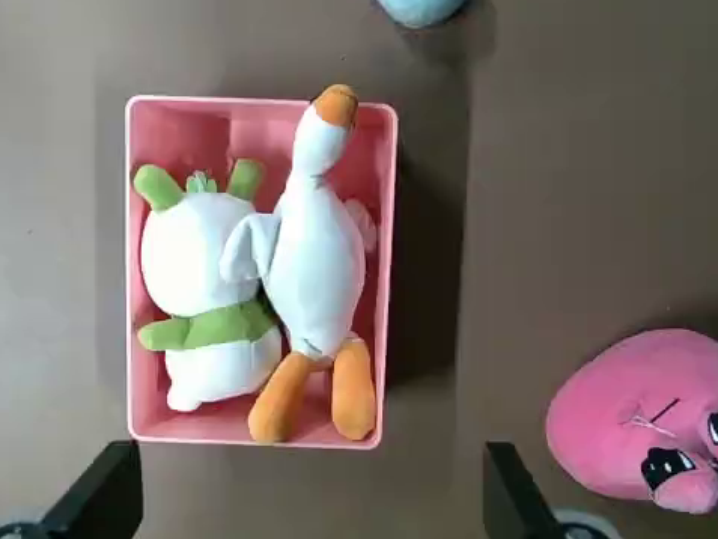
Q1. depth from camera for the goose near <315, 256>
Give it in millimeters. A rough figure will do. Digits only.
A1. 534

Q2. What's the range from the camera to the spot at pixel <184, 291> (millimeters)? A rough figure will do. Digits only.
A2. 526

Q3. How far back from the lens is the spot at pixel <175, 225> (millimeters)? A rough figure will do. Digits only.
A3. 517

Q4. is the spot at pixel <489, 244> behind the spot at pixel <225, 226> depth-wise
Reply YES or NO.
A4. YES

